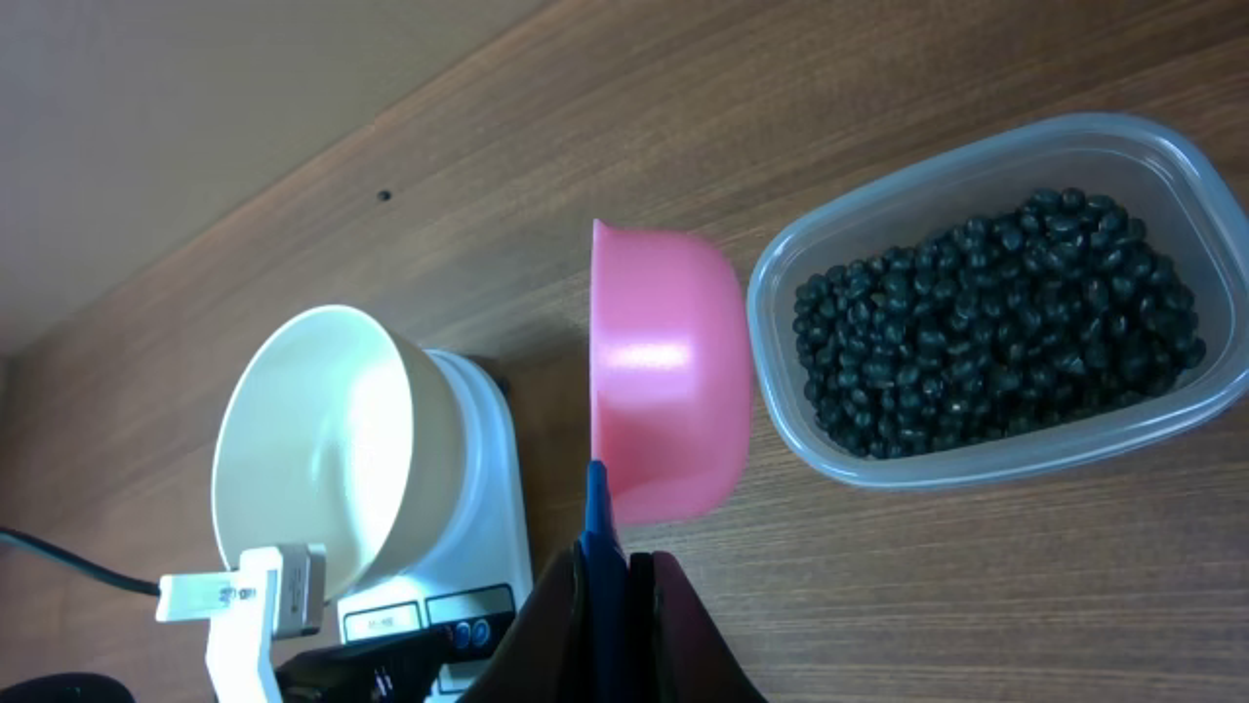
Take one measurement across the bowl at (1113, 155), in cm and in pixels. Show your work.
True span ≈ 12.1 cm
Edge pixels: (962, 147), (1049, 469)
Apparent span = √((1049 - 962)² + (469 - 147)²) = 334 px
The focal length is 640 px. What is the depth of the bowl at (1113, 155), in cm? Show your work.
Depth = focal length × true span / apparent span = 640 × 12.1 / 334 = 23.2 cm
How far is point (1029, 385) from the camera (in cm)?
22.7
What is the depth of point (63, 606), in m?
0.632
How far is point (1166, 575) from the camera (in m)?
0.240
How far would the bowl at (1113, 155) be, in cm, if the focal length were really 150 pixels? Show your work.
Depth = focal length × true span / apparent span = 150 × 12.1 / 334 = 5.4 cm
